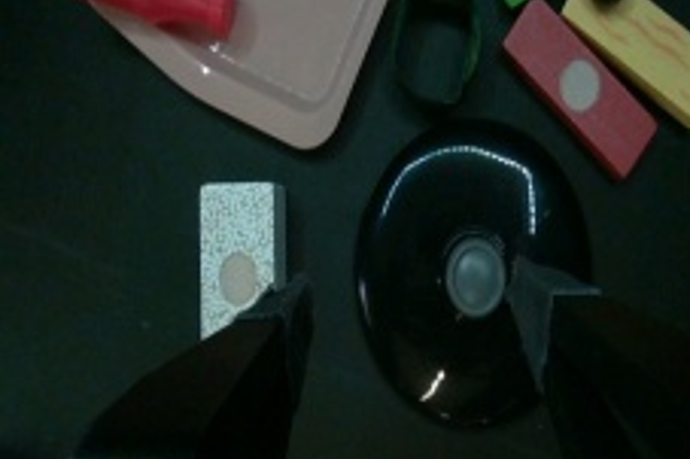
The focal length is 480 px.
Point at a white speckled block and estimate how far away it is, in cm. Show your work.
Position in the image: (241, 223)
Opposite edges: (202, 259), (284, 259)
Size in the image = 284 - 202 = 82 px
True size ≈ 3.9 cm
Distance = focal length · true size / size in the image = 480 · 3.9 / 82 = 22.8 cm
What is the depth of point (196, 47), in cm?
23.7
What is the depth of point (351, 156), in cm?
23.7
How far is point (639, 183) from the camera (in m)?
0.23
